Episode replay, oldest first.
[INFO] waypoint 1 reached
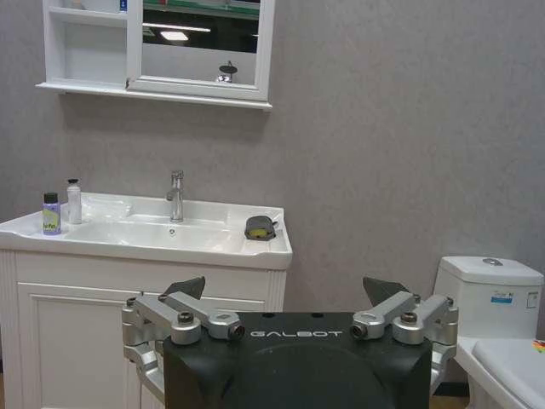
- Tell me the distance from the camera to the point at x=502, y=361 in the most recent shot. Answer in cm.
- ~110 centimeters
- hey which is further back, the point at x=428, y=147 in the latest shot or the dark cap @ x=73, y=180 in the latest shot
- the point at x=428, y=147 in the latest shot
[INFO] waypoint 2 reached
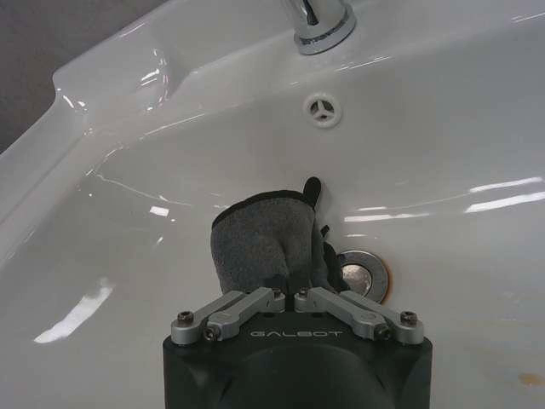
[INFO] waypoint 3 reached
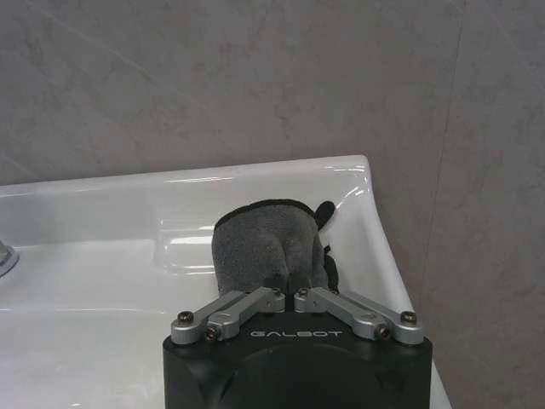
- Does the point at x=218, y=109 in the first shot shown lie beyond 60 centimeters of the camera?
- yes
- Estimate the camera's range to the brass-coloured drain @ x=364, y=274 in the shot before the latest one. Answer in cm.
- ~27 centimeters
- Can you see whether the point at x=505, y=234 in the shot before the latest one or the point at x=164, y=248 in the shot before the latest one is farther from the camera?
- the point at x=164, y=248 in the shot before the latest one
